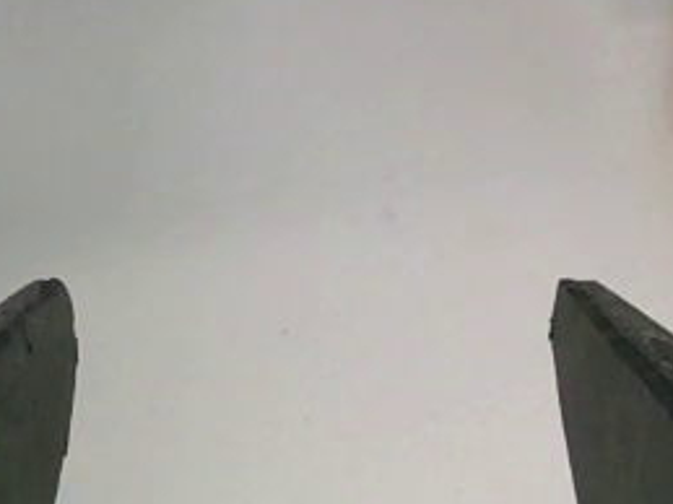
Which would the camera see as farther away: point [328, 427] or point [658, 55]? point [658, 55]
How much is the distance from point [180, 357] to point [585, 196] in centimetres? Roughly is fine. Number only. 13
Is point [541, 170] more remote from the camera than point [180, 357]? Yes
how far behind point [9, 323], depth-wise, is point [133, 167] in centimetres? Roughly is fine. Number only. 17
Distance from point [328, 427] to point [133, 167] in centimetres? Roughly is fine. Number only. 9
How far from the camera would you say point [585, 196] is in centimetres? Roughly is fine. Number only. 34
